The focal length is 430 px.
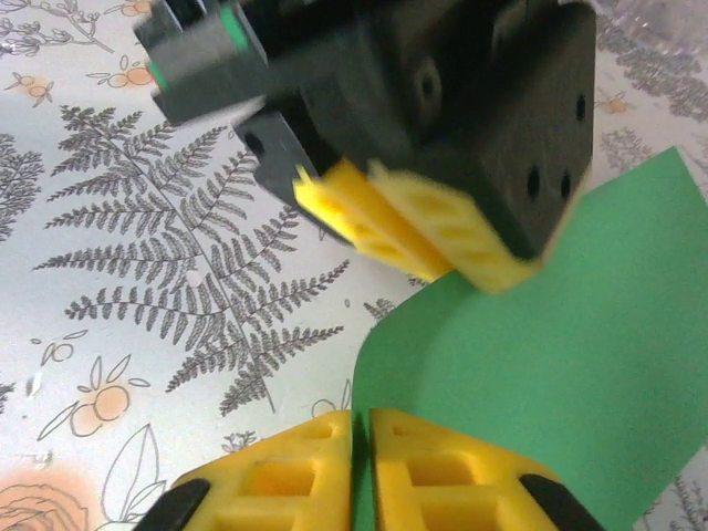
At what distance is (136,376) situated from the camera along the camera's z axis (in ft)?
0.458

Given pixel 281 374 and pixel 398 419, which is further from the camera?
pixel 281 374

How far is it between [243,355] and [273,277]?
3.2 cm

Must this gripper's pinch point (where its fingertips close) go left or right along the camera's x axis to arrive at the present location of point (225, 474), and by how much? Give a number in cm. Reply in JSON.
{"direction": "left", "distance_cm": 2.1}

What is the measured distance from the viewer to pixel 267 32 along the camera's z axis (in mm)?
67

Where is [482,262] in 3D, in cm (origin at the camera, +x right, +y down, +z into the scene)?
(2.9, -0.1, 9.9)

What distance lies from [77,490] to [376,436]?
101 mm

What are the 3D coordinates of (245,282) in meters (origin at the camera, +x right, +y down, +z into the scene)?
(-0.042, 0.007, 0.162)

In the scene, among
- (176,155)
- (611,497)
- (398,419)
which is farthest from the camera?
(176,155)

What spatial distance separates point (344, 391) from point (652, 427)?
0.108 meters

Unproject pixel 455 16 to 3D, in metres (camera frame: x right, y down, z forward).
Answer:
(0.017, -0.042, 0.073)

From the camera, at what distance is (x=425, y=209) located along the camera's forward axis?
0.280ft

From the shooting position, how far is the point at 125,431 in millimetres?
131

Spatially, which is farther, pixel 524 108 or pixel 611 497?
pixel 611 497

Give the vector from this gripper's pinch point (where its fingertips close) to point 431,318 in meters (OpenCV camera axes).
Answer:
(0.022, -0.020, 0.039)

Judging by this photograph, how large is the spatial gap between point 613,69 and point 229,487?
1.044 ft

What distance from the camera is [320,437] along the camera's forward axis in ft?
0.259

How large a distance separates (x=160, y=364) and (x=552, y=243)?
0.408ft

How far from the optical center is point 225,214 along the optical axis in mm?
176

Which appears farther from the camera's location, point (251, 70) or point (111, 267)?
point (111, 267)

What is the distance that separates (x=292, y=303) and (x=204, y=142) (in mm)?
89

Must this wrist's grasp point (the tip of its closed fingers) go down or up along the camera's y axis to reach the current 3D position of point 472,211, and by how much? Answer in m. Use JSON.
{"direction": "up", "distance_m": 0.045}

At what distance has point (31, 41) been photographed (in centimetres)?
20.9

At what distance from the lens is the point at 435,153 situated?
68 millimetres

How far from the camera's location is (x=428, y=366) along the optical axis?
0.128 metres

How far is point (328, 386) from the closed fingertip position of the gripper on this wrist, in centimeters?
5.5

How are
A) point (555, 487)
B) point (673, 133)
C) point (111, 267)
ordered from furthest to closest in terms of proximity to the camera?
point (673, 133) → point (111, 267) → point (555, 487)
